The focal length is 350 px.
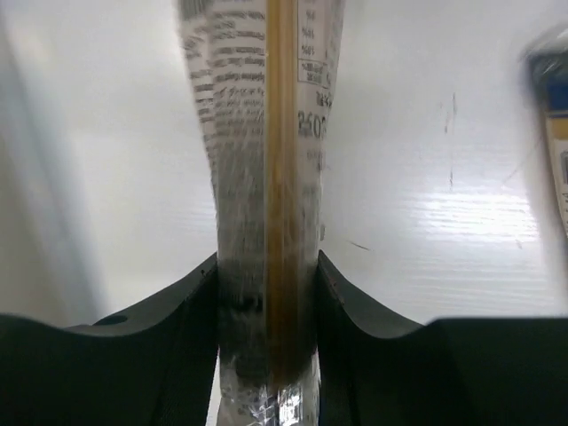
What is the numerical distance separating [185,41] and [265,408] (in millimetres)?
163

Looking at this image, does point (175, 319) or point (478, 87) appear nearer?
point (175, 319)

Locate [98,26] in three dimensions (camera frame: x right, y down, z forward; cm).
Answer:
(-9.1, -9.3, 16.9)

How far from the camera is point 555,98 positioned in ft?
0.540

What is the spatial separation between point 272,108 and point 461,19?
0.403ft

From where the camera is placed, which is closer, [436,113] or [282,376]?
[282,376]

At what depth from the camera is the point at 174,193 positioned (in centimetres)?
20.9

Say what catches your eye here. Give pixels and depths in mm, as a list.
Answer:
- held packet (266, 133): 108 mm

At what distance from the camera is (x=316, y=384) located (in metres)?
0.131

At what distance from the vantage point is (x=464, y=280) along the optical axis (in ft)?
0.772

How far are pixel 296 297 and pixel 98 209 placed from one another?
15.8 cm

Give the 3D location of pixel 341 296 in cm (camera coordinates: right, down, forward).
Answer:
(1.5, 2.1, 9.3)

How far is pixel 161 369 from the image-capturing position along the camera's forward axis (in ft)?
0.222

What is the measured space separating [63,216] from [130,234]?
0.047 m

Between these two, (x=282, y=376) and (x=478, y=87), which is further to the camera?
(x=478, y=87)

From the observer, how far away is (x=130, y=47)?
0.173 metres

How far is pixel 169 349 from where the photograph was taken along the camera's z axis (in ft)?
0.237

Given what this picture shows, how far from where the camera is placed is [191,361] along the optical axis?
0.286 ft
